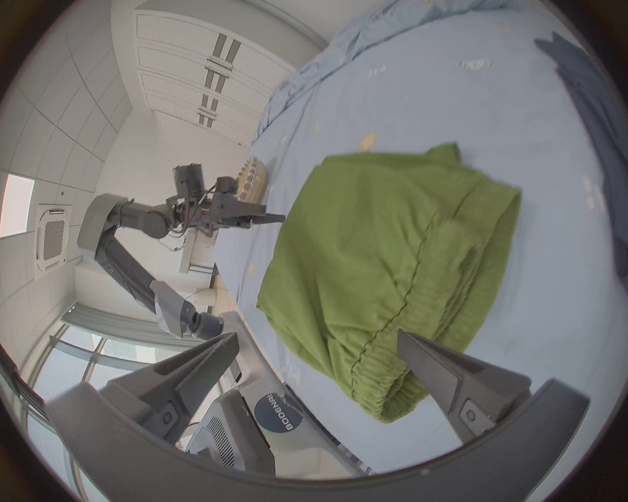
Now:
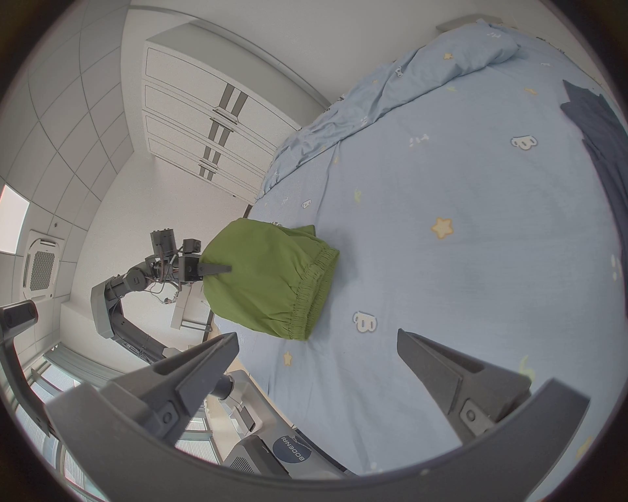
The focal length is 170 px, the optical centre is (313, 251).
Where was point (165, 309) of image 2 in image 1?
[173, 256]
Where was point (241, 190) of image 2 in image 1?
[240, 135]
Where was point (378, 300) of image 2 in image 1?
hidden
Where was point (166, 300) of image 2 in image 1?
[175, 248]
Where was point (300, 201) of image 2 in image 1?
[280, 138]
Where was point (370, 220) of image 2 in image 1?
[319, 145]
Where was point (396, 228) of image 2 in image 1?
[334, 148]
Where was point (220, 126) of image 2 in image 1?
[215, 74]
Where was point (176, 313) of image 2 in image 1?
[184, 258]
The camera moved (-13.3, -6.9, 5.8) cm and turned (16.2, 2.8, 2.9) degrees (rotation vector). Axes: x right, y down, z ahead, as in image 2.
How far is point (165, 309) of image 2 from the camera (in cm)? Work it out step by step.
Same point in image 1: (173, 256)
Lens distortion: too large to triangulate
Estimated depth ~ 231.7 cm
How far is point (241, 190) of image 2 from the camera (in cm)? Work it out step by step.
Same point in image 1: (240, 135)
Lens distortion: too large to triangulate
Estimated depth ~ 212.6 cm
